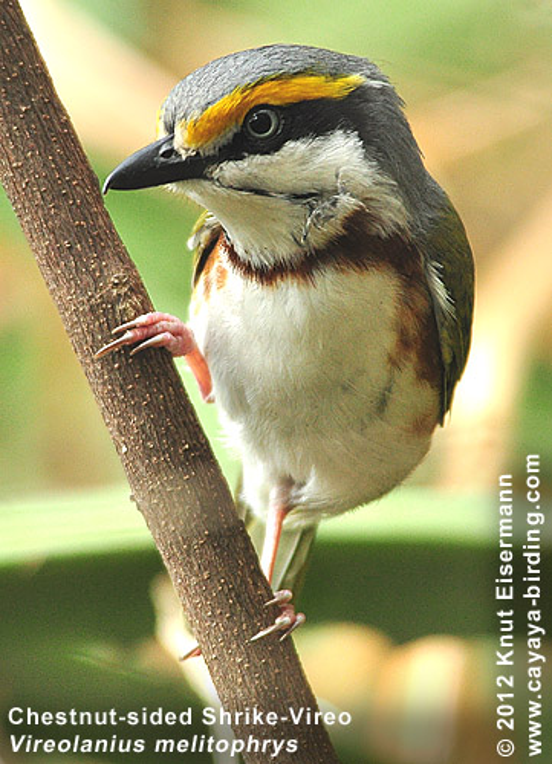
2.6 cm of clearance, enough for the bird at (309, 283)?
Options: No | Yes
No
